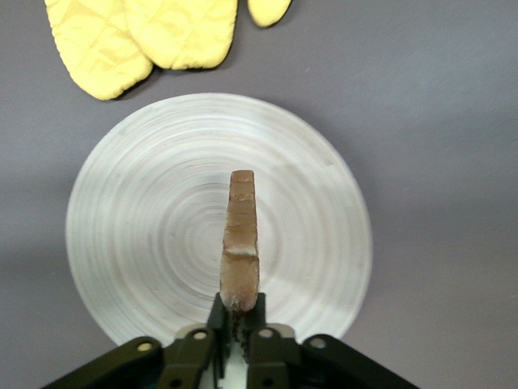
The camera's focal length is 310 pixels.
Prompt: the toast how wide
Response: 1.5 cm

